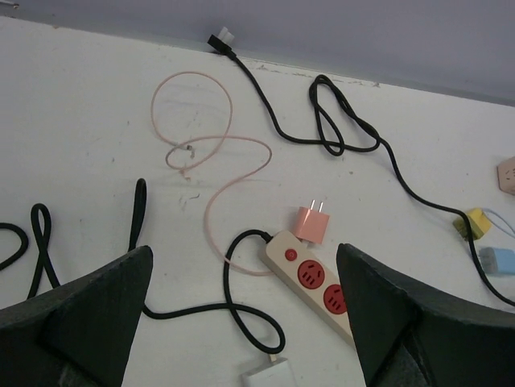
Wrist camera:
**A stop to keep the long cream plastic power strip from being shoved away by the gripper should go on which side of the long cream plastic power strip, right or left, in the camera's view?
(A) right
(B) left**
A

**To bring the long cream plastic power strip within the gripper's grasp, should the gripper travel toward the camera image's left side?
(A) yes
(B) no**
B

